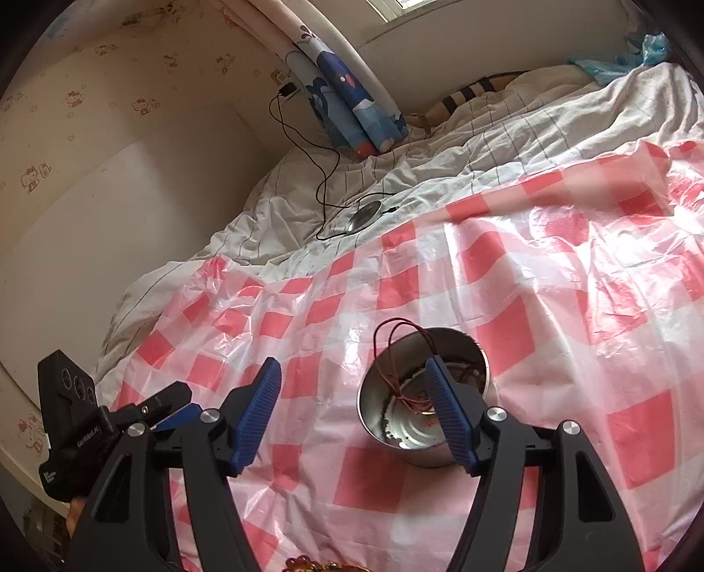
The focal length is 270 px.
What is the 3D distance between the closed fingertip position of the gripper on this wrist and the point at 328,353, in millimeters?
177

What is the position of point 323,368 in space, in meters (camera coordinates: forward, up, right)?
(0.290, -0.080, -0.034)

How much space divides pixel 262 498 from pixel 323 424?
0.393 feet

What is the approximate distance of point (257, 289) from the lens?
53.8 cm

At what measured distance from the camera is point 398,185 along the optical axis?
59.6 centimetres

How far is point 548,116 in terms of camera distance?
0.348 meters

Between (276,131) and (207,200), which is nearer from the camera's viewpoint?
(207,200)

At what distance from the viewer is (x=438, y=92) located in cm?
68.3

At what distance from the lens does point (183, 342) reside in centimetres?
39.4

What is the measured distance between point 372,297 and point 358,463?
0.667ft

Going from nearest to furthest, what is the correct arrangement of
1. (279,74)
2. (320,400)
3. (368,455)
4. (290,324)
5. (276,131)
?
(368,455) → (320,400) → (290,324) → (279,74) → (276,131)

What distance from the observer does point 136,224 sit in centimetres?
61.8

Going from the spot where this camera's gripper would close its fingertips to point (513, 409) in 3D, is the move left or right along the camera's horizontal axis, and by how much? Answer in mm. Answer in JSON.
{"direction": "right", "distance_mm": 109}

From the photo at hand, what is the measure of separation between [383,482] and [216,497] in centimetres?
16.9

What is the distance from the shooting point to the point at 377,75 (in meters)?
0.699

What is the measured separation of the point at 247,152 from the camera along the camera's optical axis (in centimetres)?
98.7

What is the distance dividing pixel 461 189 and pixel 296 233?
45.6 cm

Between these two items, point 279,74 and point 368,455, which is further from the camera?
point 279,74

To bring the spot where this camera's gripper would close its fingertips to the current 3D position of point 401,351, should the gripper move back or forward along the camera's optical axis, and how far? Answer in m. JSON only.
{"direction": "forward", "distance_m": 0.093}

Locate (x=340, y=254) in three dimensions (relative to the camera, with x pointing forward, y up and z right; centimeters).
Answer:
(52.2, 8.0, -2.6)

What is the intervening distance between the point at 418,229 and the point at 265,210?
46.9 centimetres

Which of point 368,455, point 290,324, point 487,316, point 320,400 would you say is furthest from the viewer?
point 290,324

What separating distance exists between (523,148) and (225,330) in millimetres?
659

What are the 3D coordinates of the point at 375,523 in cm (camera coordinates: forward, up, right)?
(14.3, -16.4, 1.6)

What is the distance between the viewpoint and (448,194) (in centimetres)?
44.6

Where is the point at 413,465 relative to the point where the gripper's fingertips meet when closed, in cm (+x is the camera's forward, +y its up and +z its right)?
(4.3, -9.1, 4.4)
